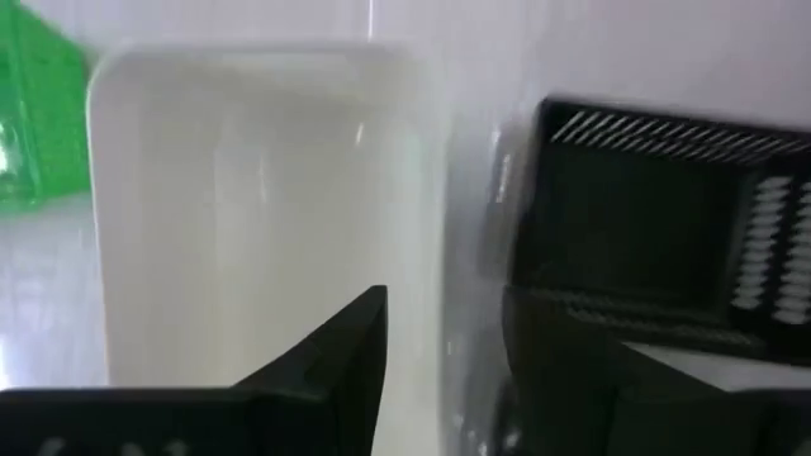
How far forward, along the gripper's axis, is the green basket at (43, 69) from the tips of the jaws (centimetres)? About 14.5cm along the axis.
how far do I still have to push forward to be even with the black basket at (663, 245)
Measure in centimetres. 14.0cm more.
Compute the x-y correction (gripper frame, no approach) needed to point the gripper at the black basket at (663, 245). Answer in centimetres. Shift 14.8cm right and 3.9cm down.
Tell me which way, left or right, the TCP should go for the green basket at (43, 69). Left for the green basket at (43, 69).
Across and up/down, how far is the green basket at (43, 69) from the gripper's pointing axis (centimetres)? Shift 21.3cm left and 6.3cm up.
